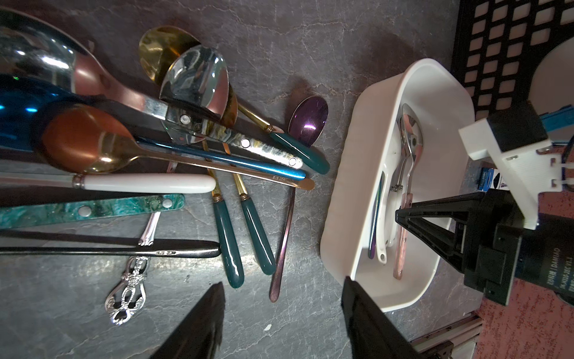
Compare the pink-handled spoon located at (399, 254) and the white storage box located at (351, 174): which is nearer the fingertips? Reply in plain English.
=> Comparing the pink-handled spoon located at (399, 254) with the white storage box located at (351, 174), the fingertips are nearer to the white storage box.
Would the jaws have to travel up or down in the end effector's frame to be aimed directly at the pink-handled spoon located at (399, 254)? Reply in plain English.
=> In the tool frame, the vertical direction toward the pink-handled spoon located at (399, 254) is down.
